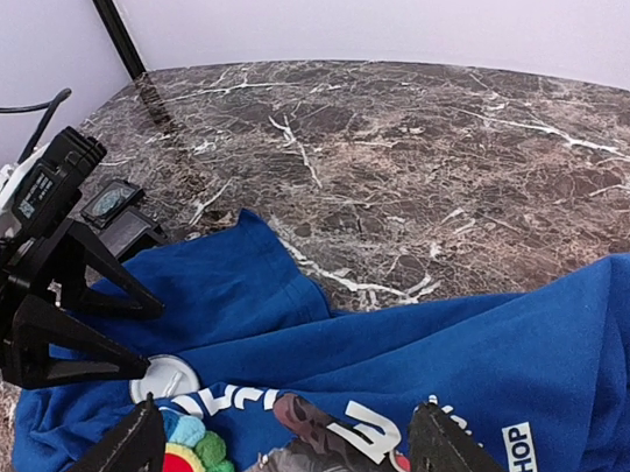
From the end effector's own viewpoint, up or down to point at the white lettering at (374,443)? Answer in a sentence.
Seen from the hand camera, aiming at the white lettering at (374,443) calls for a shift down.

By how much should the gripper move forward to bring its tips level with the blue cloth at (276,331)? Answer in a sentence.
The approach depth from the fingertips to the blue cloth at (276,331) is about 123 mm.

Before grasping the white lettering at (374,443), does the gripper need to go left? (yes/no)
No.

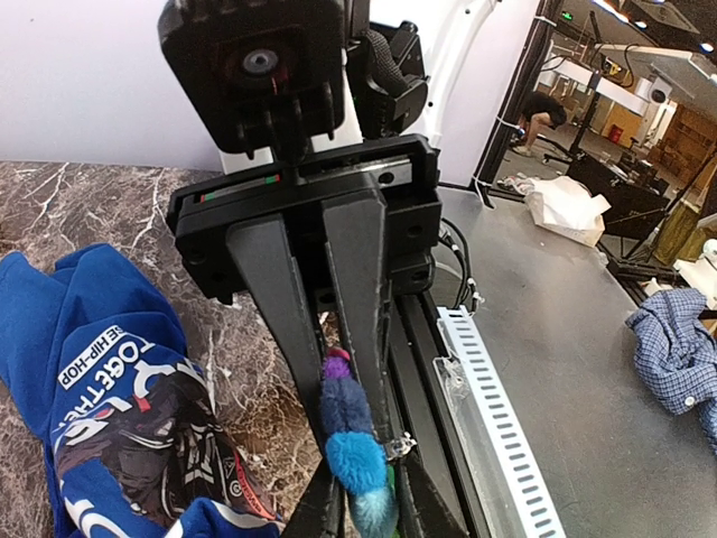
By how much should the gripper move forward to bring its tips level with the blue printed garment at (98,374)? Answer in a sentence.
The approach depth from the fingertips to the blue printed garment at (98,374) is about 96 mm.

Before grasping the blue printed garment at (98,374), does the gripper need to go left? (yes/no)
Yes.

